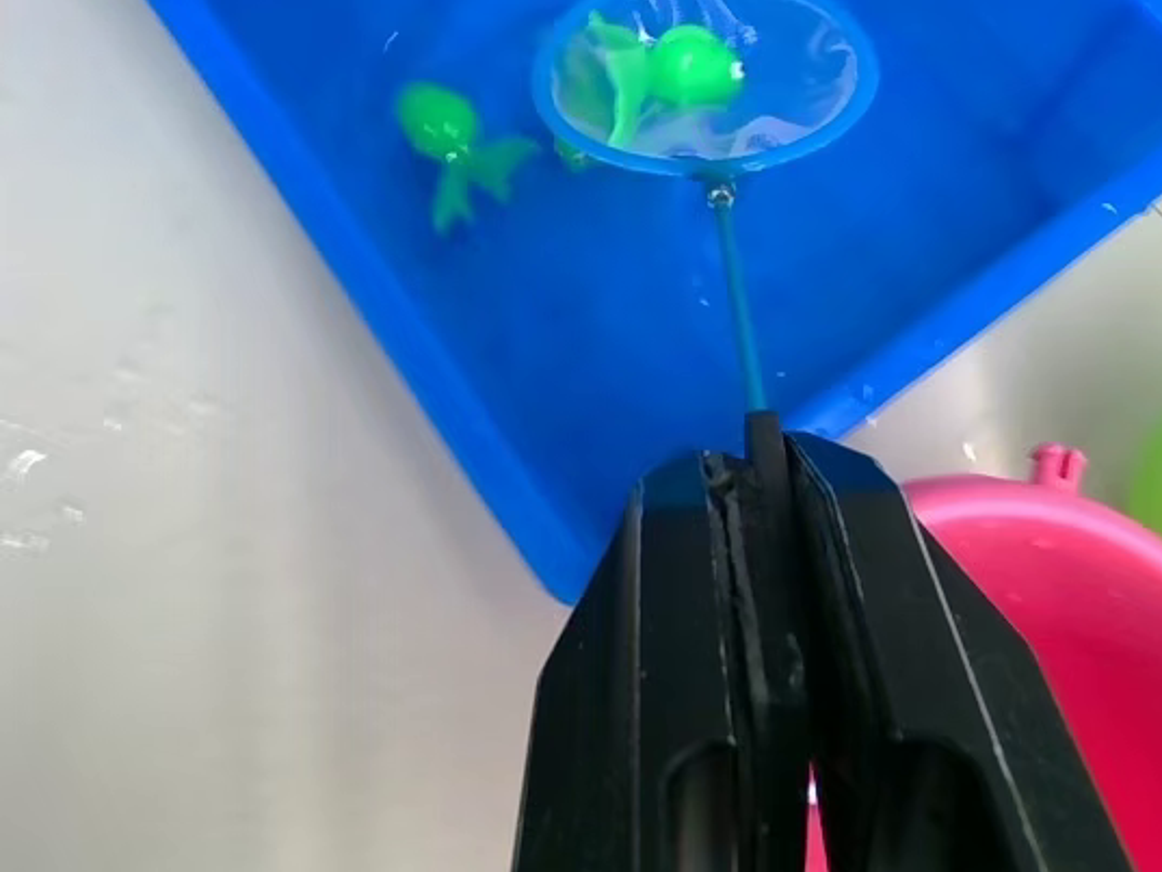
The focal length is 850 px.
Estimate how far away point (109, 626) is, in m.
0.21
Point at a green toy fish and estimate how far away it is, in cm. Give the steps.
Pixel: (440, 122)
Endpoints: (407, 137), (505, 200)
Span in pixels = √((505 - 407)² + (200 - 137)²) = 117 px
True span ≈ 3.2 cm
Distance = focal length × true span / span in pixels = 850 × 3.2 / 117 = 23.2 cm
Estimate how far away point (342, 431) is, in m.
0.22
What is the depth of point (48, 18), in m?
0.24
